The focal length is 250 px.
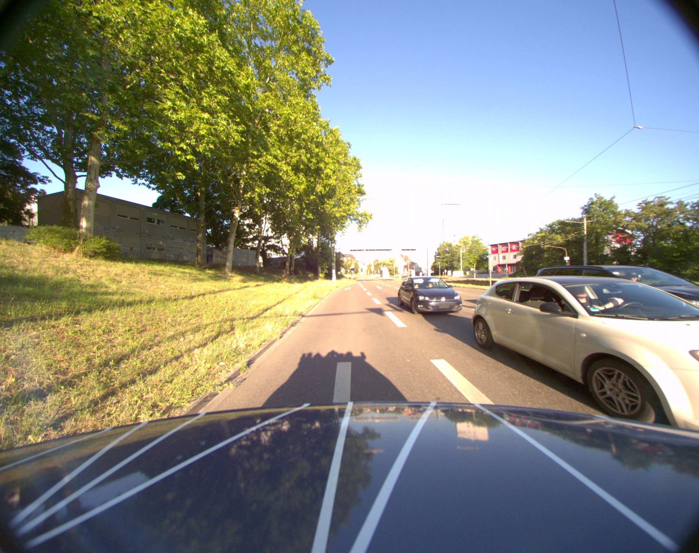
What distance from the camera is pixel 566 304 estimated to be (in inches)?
126

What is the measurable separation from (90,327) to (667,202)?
191ft

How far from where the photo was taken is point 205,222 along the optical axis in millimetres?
31944

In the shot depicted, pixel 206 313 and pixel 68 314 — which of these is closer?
pixel 68 314

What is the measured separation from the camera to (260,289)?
17.2m

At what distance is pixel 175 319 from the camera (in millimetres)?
7191

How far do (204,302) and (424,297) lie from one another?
29.3 feet

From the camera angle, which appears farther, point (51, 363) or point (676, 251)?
point (676, 251)

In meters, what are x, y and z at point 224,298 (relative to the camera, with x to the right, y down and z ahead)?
(-6.02, 0.91, 11.73)

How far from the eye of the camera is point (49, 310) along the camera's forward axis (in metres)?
5.52

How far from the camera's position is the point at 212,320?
731cm

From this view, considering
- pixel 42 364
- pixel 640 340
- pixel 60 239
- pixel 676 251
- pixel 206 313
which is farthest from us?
pixel 676 251

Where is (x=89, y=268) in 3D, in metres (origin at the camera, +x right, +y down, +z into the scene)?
(-10.46, -0.43, 9.84)

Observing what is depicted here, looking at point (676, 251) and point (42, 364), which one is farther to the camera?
point (676, 251)

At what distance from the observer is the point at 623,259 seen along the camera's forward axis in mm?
38329

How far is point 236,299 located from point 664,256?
51.4 m

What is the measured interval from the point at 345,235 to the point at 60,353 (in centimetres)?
2691

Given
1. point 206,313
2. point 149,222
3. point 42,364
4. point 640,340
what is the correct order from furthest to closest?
point 149,222
point 206,313
point 42,364
point 640,340

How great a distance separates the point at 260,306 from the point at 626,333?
11.7 m

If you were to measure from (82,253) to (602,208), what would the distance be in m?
65.5

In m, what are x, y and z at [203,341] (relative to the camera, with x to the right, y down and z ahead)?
(-3.64, 1.54, 6.05)

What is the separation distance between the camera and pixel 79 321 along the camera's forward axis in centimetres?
544

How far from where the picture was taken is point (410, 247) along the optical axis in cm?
4135
